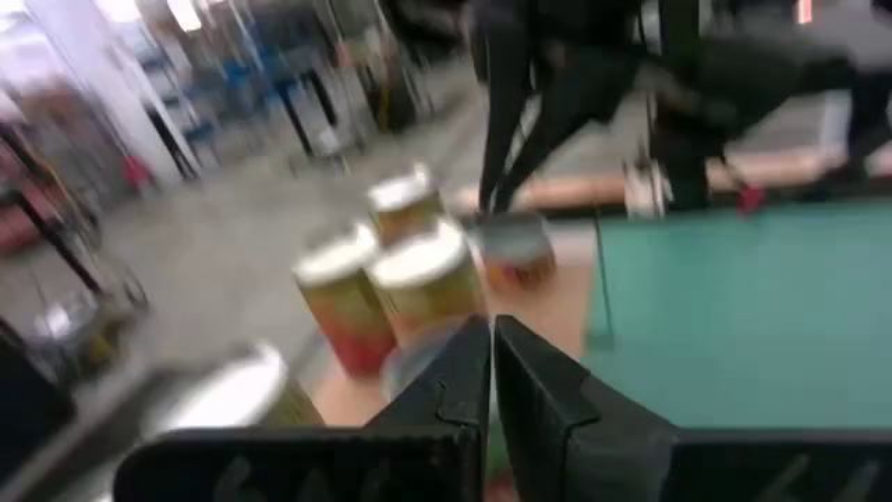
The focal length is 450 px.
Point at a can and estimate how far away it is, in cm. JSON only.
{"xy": [342, 300], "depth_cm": 28.7}
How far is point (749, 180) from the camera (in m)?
0.664
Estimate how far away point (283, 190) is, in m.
4.100
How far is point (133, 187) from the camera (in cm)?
489.0
